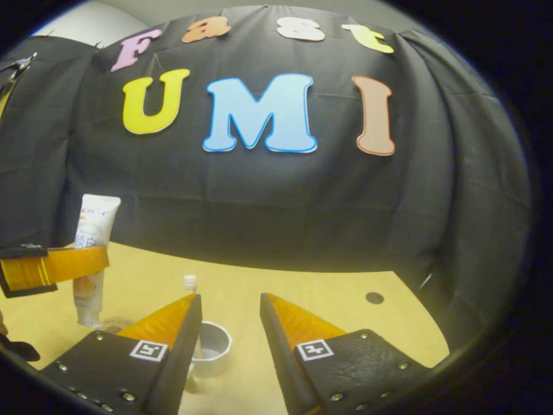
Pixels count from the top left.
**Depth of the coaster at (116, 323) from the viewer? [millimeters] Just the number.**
216

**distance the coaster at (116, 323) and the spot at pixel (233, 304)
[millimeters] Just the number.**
251

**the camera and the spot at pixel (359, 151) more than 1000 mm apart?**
no

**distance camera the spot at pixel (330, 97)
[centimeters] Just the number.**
51.0

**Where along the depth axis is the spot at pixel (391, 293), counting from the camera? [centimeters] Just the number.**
42.9

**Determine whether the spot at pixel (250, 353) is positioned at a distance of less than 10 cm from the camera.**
no

